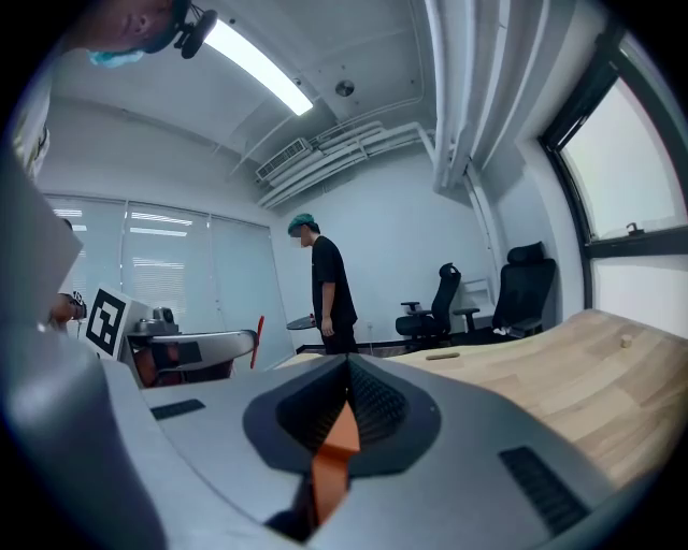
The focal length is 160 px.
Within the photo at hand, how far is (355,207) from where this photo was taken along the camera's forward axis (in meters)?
2.303

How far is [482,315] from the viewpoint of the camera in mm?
1345

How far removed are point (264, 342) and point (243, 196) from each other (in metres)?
2.347

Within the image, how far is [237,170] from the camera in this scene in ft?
7.067

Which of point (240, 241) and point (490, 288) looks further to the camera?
point (240, 241)

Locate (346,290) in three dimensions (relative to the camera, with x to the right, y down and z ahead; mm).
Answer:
(-2, 118, 1186)

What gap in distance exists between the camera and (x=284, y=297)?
8.847ft

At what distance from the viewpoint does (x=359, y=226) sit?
2280mm

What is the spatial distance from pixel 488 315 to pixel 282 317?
2.806m

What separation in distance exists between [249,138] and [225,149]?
0.634 meters

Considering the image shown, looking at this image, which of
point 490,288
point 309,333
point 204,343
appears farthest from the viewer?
point 309,333

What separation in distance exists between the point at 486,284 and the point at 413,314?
1086 mm

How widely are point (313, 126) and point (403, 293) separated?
2.712 m

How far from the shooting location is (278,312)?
252.5 centimetres

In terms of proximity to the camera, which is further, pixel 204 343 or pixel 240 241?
pixel 240 241

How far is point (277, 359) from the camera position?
2.268m

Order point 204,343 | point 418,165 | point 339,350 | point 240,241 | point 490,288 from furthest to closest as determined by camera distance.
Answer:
point 240,241 → point 418,165 → point 490,288 → point 339,350 → point 204,343

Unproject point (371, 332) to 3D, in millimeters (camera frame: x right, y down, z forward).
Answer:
(353, 839, 2259)

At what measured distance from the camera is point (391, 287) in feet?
6.960

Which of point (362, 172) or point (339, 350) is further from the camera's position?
point (362, 172)

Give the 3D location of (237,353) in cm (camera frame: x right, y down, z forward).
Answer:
(-11.6, 8.4, 14.2)

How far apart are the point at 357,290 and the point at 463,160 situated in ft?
6.602

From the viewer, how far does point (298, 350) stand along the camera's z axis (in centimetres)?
266.6
